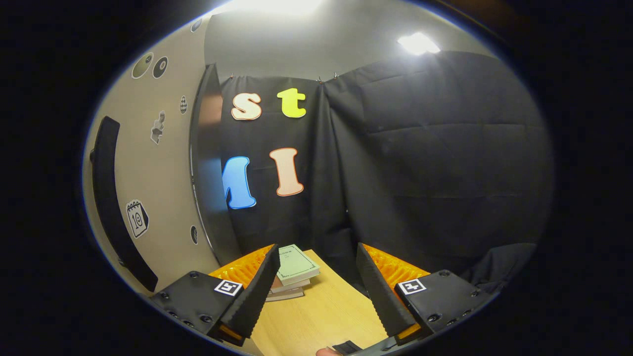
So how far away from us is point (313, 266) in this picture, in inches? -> approx. 4.2in
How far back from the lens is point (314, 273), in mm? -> approx. 105mm
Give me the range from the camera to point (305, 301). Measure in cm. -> approx. 9.1cm
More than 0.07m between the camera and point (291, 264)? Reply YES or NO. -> YES
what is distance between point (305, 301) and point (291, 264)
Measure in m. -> approx. 0.040m
